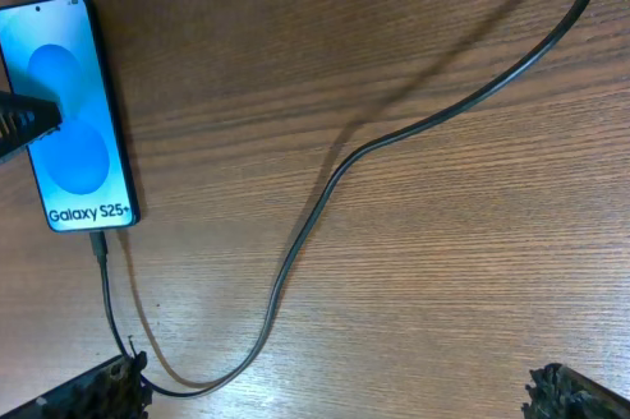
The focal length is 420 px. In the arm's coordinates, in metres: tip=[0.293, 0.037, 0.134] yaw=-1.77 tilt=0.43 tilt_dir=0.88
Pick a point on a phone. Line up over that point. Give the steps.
Phone: pixel (49, 40)
Where the gripper would land: (444, 237)
Error right in the picture ~ -0.274 m
Error up in the picture ~ 0.117 m
Picture right, in the arm's axes = (cos(yaw), sin(yaw)) = (cos(-1.77), sin(-1.77)) = (-0.198, -0.980)
Picture up, in the arm's axes = (-sin(yaw), cos(yaw)) = (0.980, -0.198)
Move = error right * picture right + error up * picture up = -0.274 * (-0.198, -0.980) + 0.117 * (0.980, -0.198) = (0.169, 0.245) m
Target = tip + move = (0.293, 0.037) + (0.169, 0.245) = (0.462, 0.282) m
Distance to move = sqrt(0.169**2 + 0.245**2) = 0.298 m
Lined up before the move (within 0.02 m)? 0.298 >= 0.02, so no
